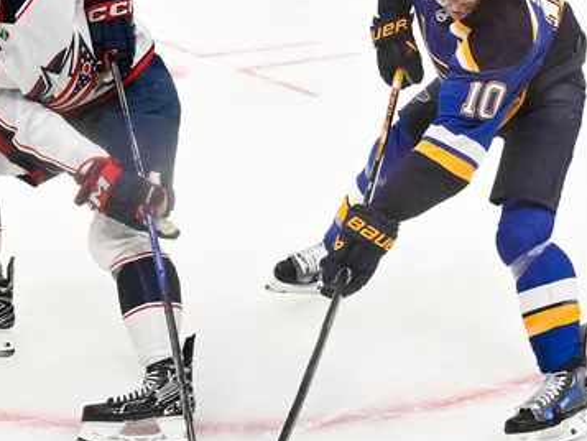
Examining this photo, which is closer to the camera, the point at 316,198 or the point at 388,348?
the point at 388,348

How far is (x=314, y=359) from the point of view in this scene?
2.16 m

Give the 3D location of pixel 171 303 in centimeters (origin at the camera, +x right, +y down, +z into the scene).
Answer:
(-26, 18, 237)

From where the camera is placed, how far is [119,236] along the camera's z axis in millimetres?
2415

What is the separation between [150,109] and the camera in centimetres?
261

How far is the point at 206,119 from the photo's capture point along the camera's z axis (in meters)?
4.96

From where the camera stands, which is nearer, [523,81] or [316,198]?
[523,81]

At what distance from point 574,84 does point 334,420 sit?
93 centimetres

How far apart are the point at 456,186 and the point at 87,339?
41.9 inches

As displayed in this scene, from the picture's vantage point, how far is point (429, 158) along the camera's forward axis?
222cm

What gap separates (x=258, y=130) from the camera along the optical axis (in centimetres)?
480

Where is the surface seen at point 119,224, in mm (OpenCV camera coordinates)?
(-380, 9, 2424)

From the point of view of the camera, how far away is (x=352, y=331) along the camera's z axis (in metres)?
2.87

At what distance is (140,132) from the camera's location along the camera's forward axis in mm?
2559

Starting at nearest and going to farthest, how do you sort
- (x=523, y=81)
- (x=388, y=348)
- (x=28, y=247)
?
(x=523, y=81)
(x=388, y=348)
(x=28, y=247)

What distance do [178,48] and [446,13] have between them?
4012mm

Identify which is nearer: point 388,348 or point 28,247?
point 388,348

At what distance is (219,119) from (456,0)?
2784 mm

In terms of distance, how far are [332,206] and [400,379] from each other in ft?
4.42

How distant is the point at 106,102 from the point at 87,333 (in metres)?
0.60

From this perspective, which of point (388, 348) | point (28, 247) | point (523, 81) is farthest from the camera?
point (28, 247)

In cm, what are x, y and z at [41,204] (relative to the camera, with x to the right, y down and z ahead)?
(-86, -5, 381)

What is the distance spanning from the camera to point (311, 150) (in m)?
4.55
